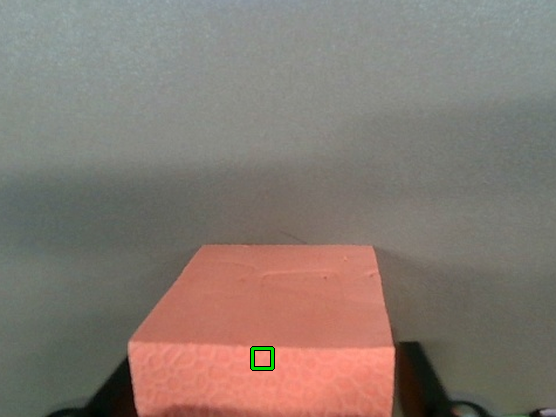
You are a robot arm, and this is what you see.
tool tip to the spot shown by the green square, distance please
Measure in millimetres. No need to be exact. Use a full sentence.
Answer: The Euclidean distance from the gripper fingertips to the spot shown by the green square is 68 millimetres.
